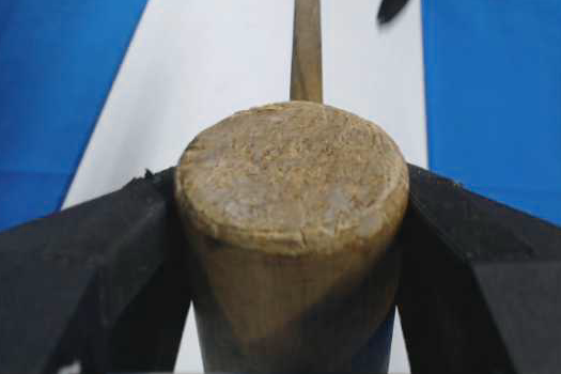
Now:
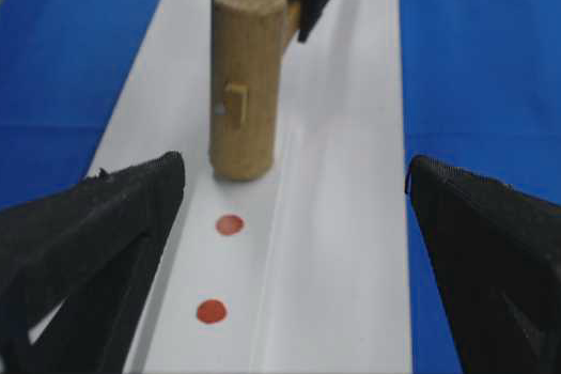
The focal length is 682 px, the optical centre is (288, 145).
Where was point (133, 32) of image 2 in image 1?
[112, 49]
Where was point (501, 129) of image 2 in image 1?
[547, 180]
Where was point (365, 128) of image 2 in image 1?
hidden
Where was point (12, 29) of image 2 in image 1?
out of view
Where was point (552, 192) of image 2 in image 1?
out of view
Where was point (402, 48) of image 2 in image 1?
[426, 73]
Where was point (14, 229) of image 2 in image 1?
on the gripper
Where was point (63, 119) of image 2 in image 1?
[27, 161]
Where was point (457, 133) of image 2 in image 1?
[495, 184]
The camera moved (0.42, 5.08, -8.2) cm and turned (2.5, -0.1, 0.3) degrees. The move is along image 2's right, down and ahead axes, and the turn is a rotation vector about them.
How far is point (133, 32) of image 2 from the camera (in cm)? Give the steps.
Same point in image 1: (112, 49)
Lens distortion: small
Without the rotation = (112, 49) rotated by (-2.5, 0.1, -0.3) degrees = (114, 80)
Parallax in y = 80 − 32 = 48 px
Pixels from centre = 80 − 145 = -65 px
Depth = (focal length × move down − pixels from centre × move ahead) / parallax = (682 × 5.08 − (-65) × (-8.2)) / 48 = (3464.56 − 533) / 48 = 2931.56 / 48 = 61.1 cm
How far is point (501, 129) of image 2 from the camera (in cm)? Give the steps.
Same point in image 1: (547, 180)
Lens distortion: small
Without the rotation = (547, 180) rotated by (-2.5, 0.1, -0.3) degrees = (549, 209)
Parallax in y = 209 − 129 = 80 px
Pixels from centre = 209 − 145 = 64 px
Depth = (focal length × move down − pixels from centre × move ahead) / parallax = (682 × 5.08 − 64 × (-8.2)) / 80 = (3464.56 − (-524.8)) / 80 = 3989.36 / 80 = 49.9 cm
